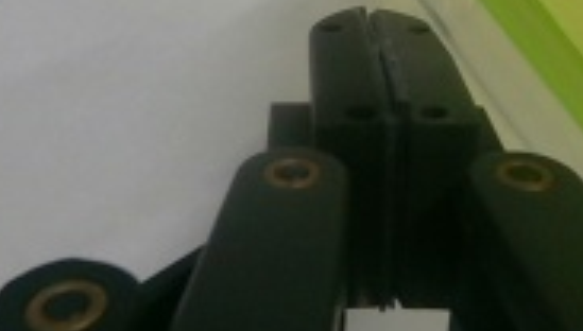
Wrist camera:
point (x=173, y=112) vs point (x=498, y=323) depth delta (centimetres): 4.8
point (x=100, y=33) distance from lens (centimetres): 11.8
point (x=253, y=214) ↔ point (x=498, y=323) distance (centimetres): 2.7
direct distance point (x=364, y=173)–point (x=173, y=112) (centimetres): 4.7
